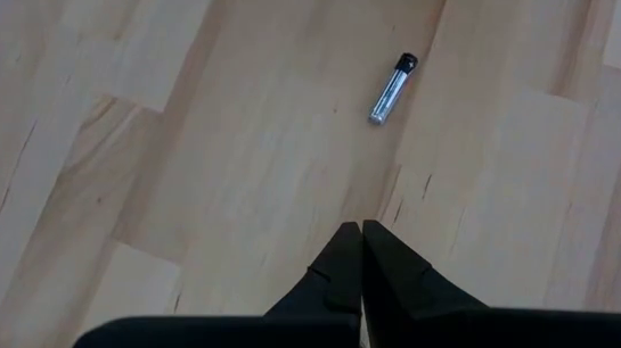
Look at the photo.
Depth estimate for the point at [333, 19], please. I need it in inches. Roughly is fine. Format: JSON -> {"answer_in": 9}
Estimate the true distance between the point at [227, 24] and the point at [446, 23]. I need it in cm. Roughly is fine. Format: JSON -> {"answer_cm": 13}
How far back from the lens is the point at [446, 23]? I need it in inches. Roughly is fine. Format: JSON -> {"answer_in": 9}
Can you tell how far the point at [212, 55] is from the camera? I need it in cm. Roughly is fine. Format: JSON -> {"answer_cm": 23}
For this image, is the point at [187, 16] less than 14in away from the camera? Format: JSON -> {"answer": true}
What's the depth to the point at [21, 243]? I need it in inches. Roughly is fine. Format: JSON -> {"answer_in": 9}
